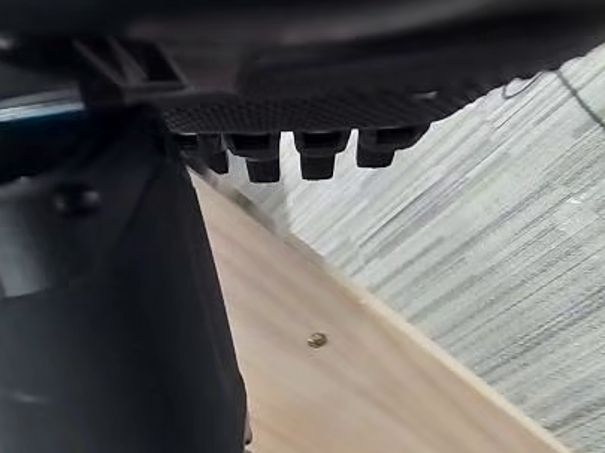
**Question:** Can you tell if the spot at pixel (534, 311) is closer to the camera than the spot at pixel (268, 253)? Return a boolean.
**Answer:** false

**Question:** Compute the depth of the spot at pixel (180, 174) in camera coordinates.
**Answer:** ~6.2cm

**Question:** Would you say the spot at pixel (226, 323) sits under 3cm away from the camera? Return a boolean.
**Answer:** false

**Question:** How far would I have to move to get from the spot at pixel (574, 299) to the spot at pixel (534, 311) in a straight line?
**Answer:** ~6.8cm

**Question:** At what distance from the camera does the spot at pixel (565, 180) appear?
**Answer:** ~96.6cm

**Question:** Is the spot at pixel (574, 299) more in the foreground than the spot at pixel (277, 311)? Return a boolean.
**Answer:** false

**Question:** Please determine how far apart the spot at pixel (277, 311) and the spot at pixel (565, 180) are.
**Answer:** ~97.1cm

